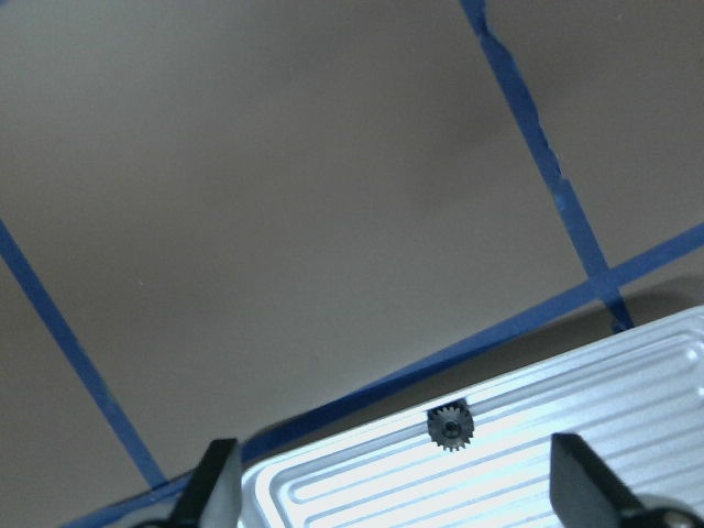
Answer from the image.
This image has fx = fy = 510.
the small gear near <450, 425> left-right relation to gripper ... Right.
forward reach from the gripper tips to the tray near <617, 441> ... 0.08 meters.
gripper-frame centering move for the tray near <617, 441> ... Right 0.11 meters, down 0.04 meters.
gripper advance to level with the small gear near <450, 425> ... 0.07 meters.
